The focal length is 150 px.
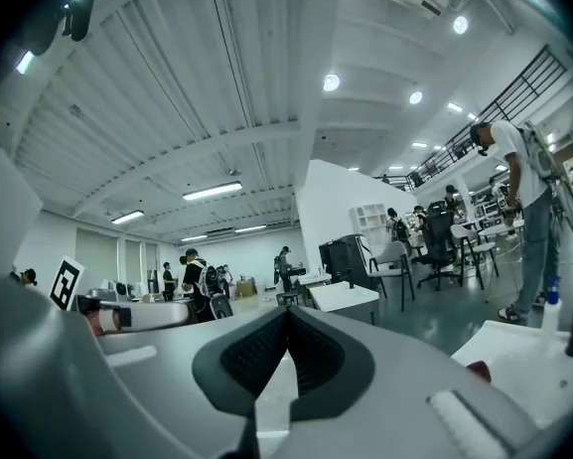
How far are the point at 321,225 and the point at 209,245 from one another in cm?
370.0

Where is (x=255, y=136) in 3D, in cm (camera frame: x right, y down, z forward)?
(-39.4, -118.6, 172.8)

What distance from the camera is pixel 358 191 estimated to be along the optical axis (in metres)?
3.898

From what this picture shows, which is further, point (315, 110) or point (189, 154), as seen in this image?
point (189, 154)

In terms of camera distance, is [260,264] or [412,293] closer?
[412,293]

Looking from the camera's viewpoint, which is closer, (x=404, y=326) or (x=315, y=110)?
(x=404, y=326)

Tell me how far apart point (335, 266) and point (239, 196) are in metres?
2.672

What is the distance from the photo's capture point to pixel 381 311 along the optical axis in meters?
1.437

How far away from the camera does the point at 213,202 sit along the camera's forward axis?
3.498 m

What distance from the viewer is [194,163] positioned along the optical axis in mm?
2120

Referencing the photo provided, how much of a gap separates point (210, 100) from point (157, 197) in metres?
2.471

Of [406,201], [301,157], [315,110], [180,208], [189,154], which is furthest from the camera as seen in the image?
[406,201]

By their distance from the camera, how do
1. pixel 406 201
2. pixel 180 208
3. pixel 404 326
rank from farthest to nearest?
pixel 406 201, pixel 180 208, pixel 404 326

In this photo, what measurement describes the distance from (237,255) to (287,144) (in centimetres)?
369.1

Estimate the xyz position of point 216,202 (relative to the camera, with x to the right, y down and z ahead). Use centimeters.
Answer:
(-171.9, -67.8, 350.4)

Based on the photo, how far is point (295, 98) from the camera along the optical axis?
1444 mm

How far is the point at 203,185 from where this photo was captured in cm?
275.1

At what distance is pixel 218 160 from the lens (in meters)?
2.225

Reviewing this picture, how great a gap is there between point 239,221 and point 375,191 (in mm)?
4151

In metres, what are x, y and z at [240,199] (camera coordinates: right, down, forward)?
(-1.106, -0.736, 3.524)

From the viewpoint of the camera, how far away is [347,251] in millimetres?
2430

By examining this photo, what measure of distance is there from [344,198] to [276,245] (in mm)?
2562

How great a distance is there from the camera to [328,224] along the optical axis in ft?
11.811
